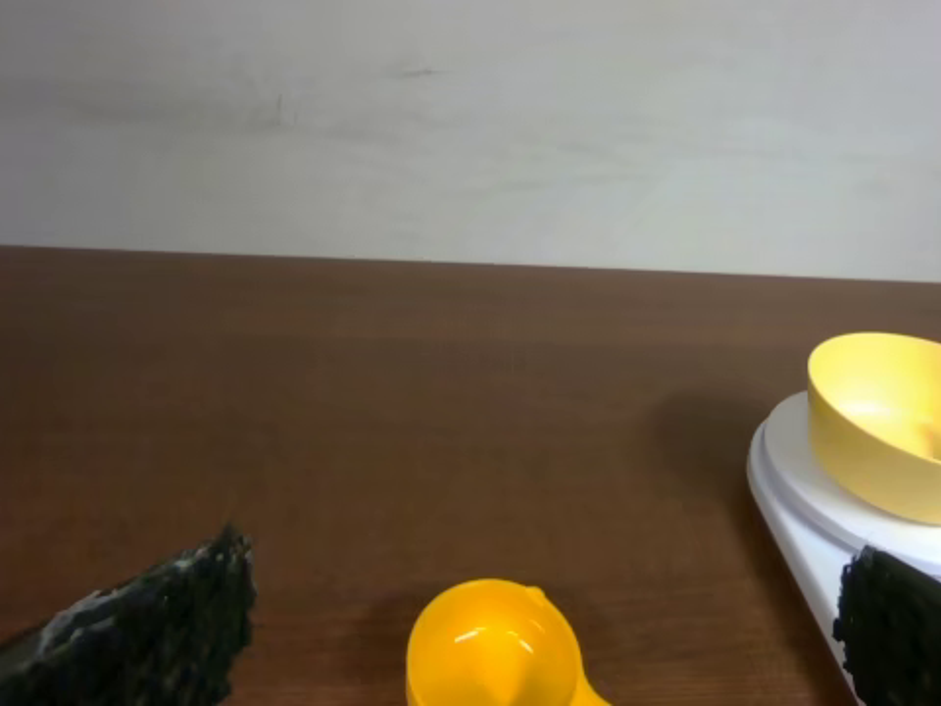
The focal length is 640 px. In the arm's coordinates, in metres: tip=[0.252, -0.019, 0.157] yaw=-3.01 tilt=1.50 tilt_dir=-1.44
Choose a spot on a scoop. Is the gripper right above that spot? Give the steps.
Scoop: at (493, 646)
Where the gripper would land: below the picture
Offset right in the picture: about -0.015 m
Offset up in the picture: about 0.094 m
Picture right, in the arm's axes = (cos(yaw), sin(yaw)) = (cos(-3.01), sin(-3.01)) = (-0.991, -0.131)
Picture up, in the arm's axes = (-sin(yaw), cos(yaw)) = (0.131, -0.991)
Move = offset right * picture right + offset up * picture up = -0.015 * (-0.991, -0.131) + 0.094 * (0.131, -0.991) = (0.027, -0.091) m
Target = tip + move = (0.252, -0.019) + (0.027, -0.091) = (0.279, -0.110) m
Distance to move = sqrt(0.027^2 + (-0.091)^2) = 0.095 m
Lined up (within 0.02 m)? 0.095 >= 0.02, so no
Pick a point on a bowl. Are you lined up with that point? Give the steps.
Bowl: at (938, 434)
Where the gripper would land: below the picture
Offset right in the picture: about 0.224 m
Offset up in the picture: about 0.221 m
Picture right, in the arm's axes = (cos(yaw), sin(yaw)) = (cos(-3.01), sin(-3.01)) = (-0.991, -0.131)
Picture up, in the arm's axes = (-sin(yaw), cos(yaw)) = (0.131, -0.991)
Move = offset right * picture right + offset up * picture up = 0.224 * (-0.991, -0.131) + 0.221 * (0.131, -0.991) = (-0.193, -0.248) m
Target = tip + move = (0.252, -0.019) + (-0.193, -0.248) = (0.059, -0.267) m
Distance to move = sqrt((-0.193)^2 + (-0.248)^2) = 0.314 m
Lined up (within 0.02 m)? 0.314 >= 0.02, so no
